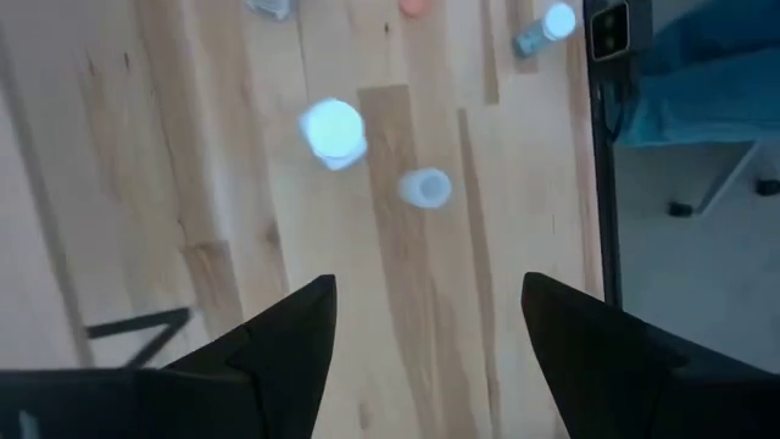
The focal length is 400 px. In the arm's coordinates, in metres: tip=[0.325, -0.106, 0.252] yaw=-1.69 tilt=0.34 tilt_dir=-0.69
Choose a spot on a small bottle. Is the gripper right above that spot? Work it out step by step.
Small bottle: pixel (553, 26)
Going straight down, the gripper lands at: (352, 227)
Offset right in the picture ≈ 0.159 m
Offset up in the picture ≈ 0.165 m
Picture right, in the arm's axes = (cos(yaw), sin(yaw)) = (cos(-1.69), sin(-1.69)) = (-0.119, -0.993)
Picture up, in the arm's axes = (-sin(yaw), cos(yaw)) = (0.993, -0.119)
Move = offset right × picture right + offset up × picture up = 0.159 × (-0.119, -0.993) + 0.165 × (0.993, -0.119) = (0.145, -0.178) m
Target = tip + move = (0.325, -0.106) + (0.145, -0.178) = (0.470, -0.284) m
Length of the move = √(0.145² + (-0.178)²) = 0.230 m
Lined up (within 0.02 m)? 0.230 ≥ 0.02, so no
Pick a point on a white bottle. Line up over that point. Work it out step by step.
White bottle: pixel (332, 121)
Going straight down, the gripper lands at: (352, 227)
Offset right in the picture ≈ -0.021 m
Offset up in the picture ≈ 0.079 m
Picture right, in the arm's axes = (cos(yaw), sin(yaw)) = (cos(-1.69), sin(-1.69)) = (-0.119, -0.993)
Picture up, in the arm's axes = (-sin(yaw), cos(yaw)) = (0.993, -0.119)
Move = offset right × picture right + offset up × picture up = -0.021 × (-0.119, -0.993) + 0.079 × (0.993, -0.119) = (0.081, 0.011) m
Target = tip + move = (0.325, -0.106) + (0.081, 0.011) = (0.406, -0.095) m
Length of the move = √(0.081² + 0.011²) = 0.082 m
Already lined up (within 0.02 m)? 0.082 ≥ 0.02, so no
